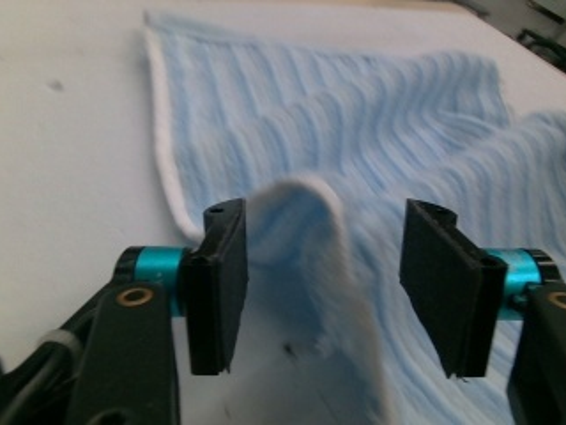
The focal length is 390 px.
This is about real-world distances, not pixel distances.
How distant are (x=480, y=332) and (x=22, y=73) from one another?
20.8 centimetres

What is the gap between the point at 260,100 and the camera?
0.219 m

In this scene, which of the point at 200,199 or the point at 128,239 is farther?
the point at 200,199

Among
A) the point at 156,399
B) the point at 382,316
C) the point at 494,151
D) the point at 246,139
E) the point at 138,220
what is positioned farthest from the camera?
the point at 494,151

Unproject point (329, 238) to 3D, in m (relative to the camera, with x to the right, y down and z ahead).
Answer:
(0.012, 0.007, 0.101)

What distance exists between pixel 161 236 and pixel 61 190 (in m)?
0.041

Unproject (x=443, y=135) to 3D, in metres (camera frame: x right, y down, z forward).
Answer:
(0.102, -0.049, 0.242)

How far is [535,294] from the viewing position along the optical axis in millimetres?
68

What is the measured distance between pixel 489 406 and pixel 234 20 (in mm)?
275

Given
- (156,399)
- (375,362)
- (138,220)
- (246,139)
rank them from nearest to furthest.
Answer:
(156,399) → (375,362) → (138,220) → (246,139)

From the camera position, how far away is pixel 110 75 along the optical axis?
0.638 ft

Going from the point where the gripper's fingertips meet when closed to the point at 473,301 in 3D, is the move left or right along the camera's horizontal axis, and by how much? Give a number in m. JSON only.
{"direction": "right", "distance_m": 0.025}

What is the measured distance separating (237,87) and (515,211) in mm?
164

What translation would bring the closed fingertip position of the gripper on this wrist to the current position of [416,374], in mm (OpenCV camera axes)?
(33, 46, 12)

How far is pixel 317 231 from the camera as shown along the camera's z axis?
10.4cm

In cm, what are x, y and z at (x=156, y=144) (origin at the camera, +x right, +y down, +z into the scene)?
(-5.5, -3.0, 16.9)

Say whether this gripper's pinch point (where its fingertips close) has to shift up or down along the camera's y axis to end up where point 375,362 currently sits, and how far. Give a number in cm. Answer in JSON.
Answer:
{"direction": "down", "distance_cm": 3.1}

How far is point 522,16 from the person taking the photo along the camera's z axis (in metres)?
3.393

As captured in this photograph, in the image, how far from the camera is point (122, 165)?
157mm

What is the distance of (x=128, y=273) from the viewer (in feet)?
0.252

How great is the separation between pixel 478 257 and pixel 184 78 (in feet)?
0.603

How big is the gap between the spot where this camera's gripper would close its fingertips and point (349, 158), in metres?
0.094

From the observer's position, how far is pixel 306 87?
0.243 meters

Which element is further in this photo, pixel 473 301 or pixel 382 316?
pixel 382 316

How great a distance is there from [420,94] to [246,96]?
107mm

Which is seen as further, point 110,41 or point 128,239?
point 110,41

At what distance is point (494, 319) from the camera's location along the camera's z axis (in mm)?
72
